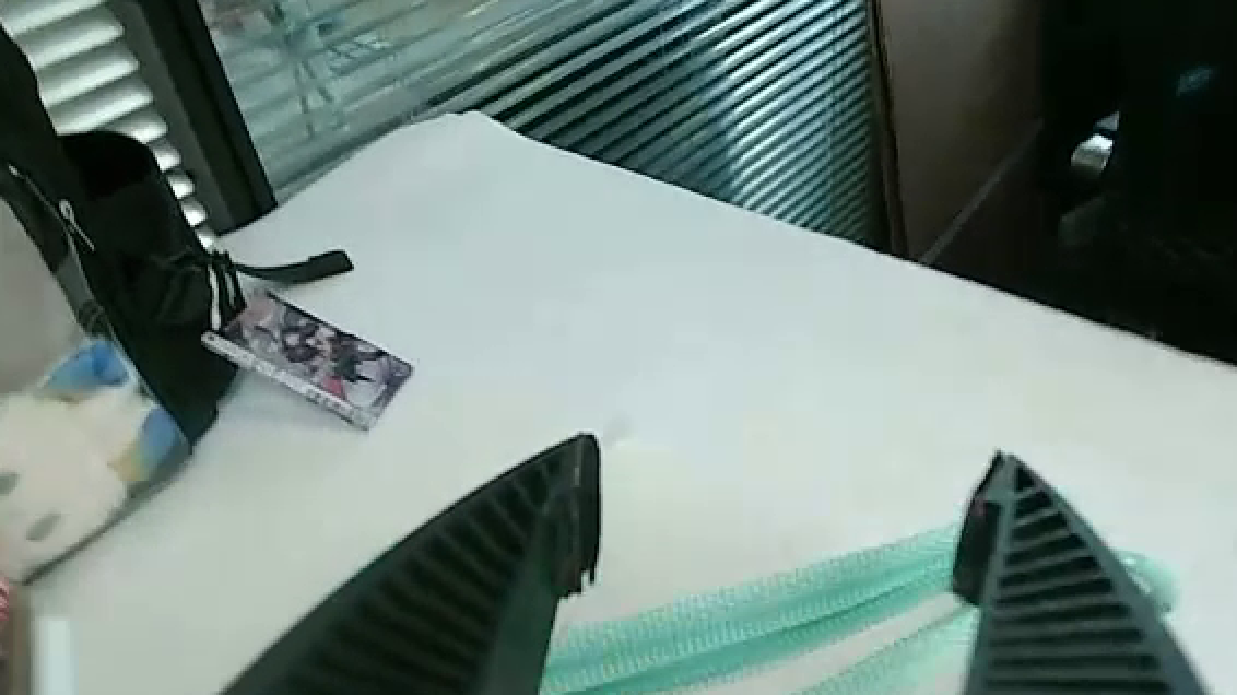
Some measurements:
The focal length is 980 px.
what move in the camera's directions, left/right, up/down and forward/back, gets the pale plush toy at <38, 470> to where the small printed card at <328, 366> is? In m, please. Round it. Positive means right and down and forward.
[0.10, -0.04, 0.09]
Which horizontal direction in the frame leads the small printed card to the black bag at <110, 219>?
left
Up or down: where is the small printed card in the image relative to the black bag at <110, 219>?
down
